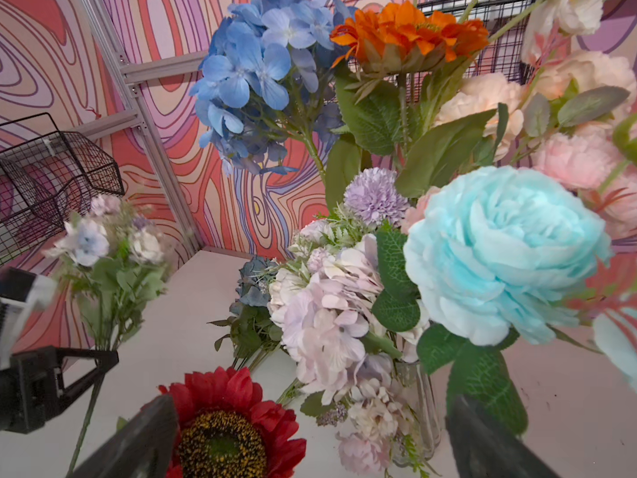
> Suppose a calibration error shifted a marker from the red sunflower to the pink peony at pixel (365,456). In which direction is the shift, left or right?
Right.
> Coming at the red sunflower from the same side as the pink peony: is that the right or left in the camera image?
Right.
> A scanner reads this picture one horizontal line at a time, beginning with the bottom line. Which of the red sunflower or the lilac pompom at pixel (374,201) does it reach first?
The red sunflower.
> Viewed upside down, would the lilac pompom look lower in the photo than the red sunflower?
Yes.
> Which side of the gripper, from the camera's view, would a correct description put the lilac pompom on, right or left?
Right.
